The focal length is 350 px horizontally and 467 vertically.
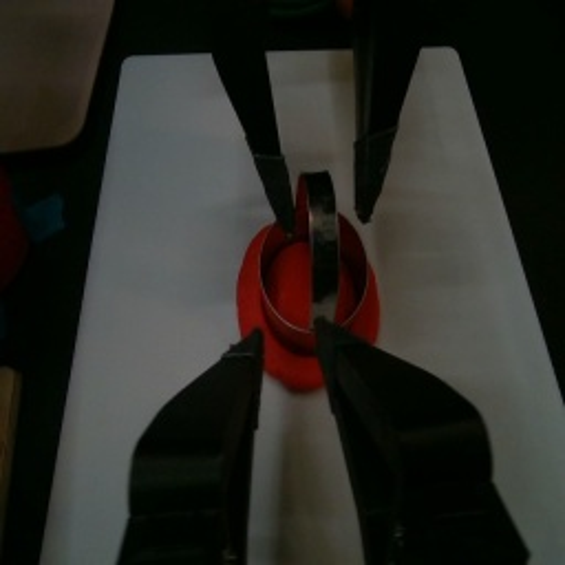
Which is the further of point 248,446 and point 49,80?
point 49,80

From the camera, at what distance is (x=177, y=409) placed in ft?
0.279

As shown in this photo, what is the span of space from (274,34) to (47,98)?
0.167 metres

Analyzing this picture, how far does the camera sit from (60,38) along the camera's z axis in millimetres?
259

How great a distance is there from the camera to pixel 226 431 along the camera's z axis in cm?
7.6

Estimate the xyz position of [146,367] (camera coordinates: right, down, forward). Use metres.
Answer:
(-0.071, 0.033, 0.180)

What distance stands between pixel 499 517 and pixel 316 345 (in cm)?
8.7

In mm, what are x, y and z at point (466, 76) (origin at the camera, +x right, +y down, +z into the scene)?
(136, -115, 252)

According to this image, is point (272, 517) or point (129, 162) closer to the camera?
point (272, 517)

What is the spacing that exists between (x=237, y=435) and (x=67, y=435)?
0.422ft

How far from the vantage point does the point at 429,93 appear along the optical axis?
24.5cm

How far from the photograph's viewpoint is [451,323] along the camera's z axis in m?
0.190

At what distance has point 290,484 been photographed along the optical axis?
163 mm

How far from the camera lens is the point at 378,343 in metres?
0.185

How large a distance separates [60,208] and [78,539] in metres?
0.141

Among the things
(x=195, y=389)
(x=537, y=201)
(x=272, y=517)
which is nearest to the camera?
(x=195, y=389)

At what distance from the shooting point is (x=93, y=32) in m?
0.261
